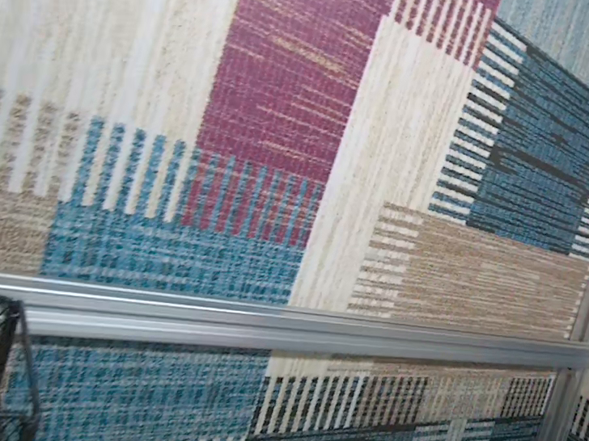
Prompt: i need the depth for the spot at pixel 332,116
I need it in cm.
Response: About 50.6 centimeters.

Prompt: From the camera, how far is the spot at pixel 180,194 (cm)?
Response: About 46.1 centimeters.

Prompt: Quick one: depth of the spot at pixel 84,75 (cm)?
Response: About 40.5 centimeters.

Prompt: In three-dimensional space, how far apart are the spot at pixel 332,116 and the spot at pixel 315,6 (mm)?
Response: About 91 millimeters.

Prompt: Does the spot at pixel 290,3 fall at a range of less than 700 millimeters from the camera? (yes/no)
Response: Yes.

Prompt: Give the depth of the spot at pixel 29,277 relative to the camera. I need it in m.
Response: About 0.403 meters.

